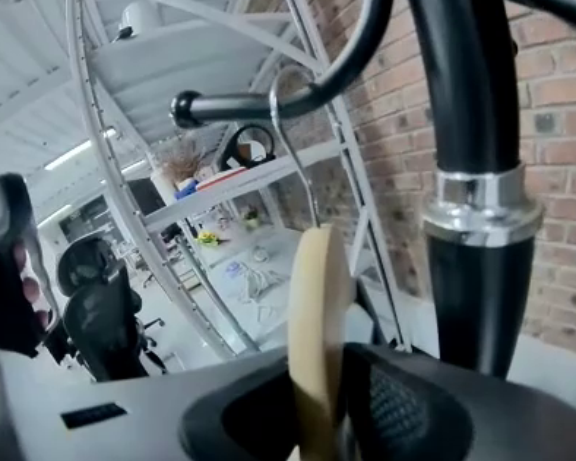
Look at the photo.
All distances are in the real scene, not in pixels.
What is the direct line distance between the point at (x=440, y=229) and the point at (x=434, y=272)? 2.2 centimetres
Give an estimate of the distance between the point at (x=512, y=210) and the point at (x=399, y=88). 59.0 centimetres
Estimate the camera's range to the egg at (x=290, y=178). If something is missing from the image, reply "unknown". unknown
